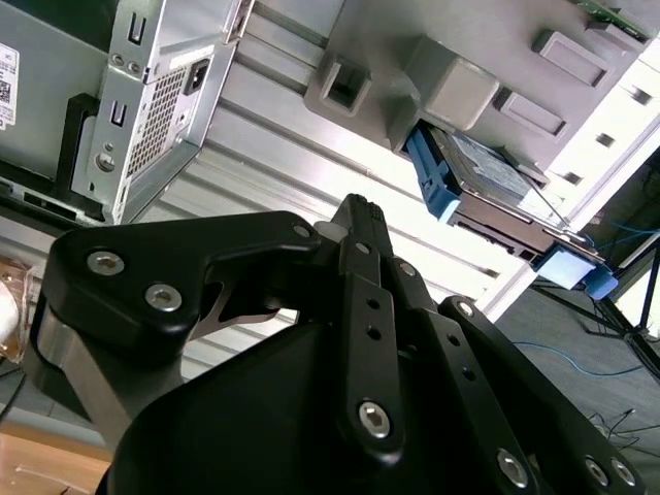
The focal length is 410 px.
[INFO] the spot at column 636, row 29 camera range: 0.276m
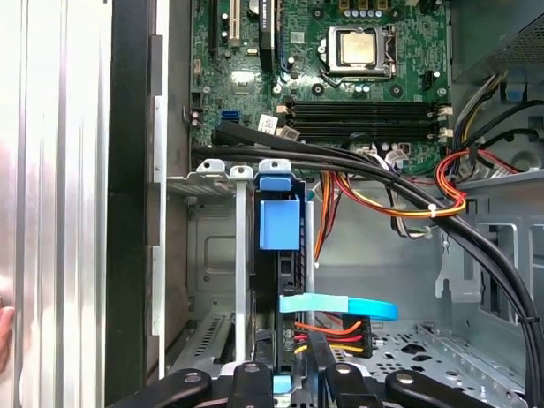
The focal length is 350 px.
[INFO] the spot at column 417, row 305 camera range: 0.339m
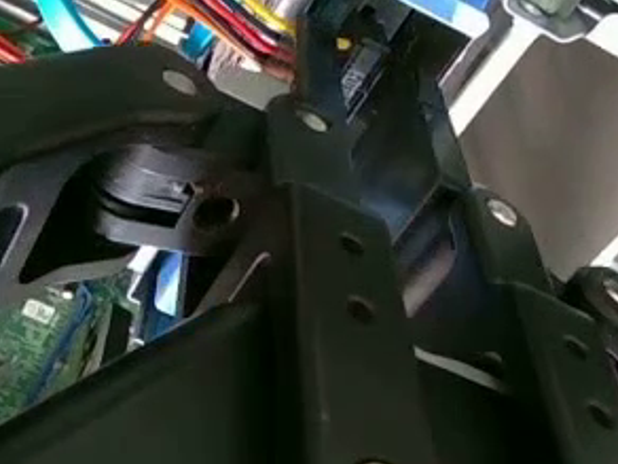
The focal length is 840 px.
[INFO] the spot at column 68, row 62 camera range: 0.100m
